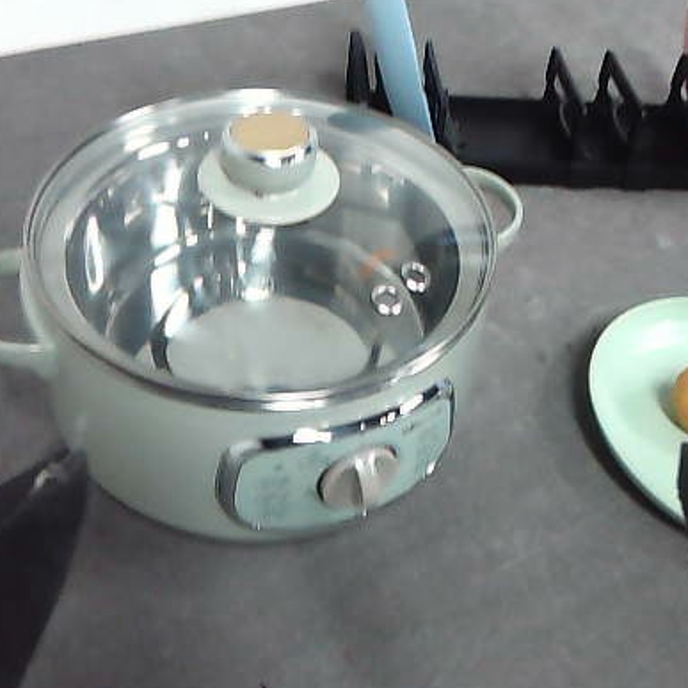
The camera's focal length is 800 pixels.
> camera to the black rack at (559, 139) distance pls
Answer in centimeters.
approximately 74.6cm
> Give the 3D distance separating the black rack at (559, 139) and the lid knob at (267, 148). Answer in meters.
approximately 0.426m
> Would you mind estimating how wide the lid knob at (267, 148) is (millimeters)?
approximately 45mm
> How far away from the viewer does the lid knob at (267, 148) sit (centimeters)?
approximately 38.2cm
